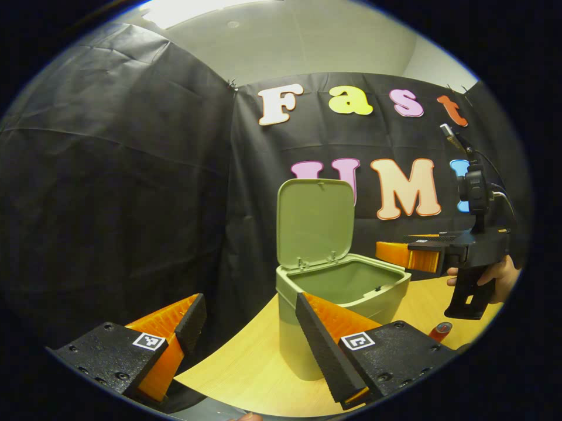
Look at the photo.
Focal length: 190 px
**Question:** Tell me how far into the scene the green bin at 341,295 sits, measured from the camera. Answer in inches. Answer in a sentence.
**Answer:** The green bin at 341,295 appears at a camera distance of 16.4 in.

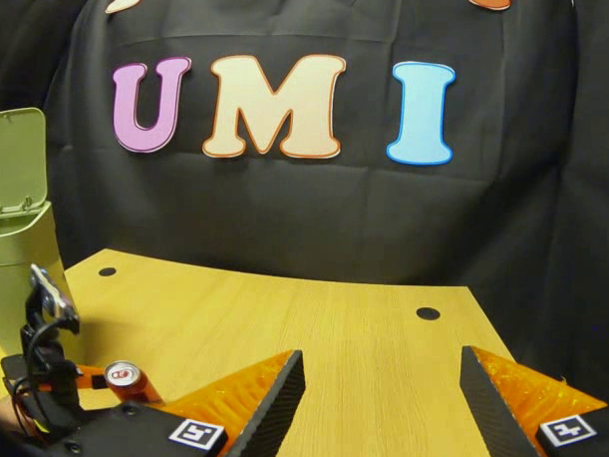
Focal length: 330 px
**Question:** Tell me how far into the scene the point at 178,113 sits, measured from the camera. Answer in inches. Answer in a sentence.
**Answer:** The point at 178,113 appears at a camera distance of 30.6 in.

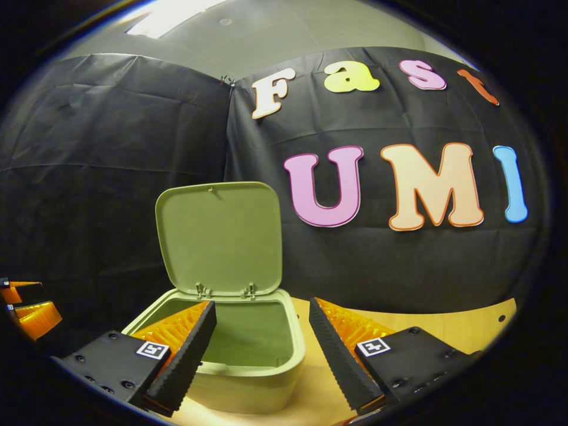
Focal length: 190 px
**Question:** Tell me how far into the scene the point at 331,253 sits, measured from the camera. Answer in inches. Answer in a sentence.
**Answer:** The point at 331,253 appears at a camera distance of 25.6 in.

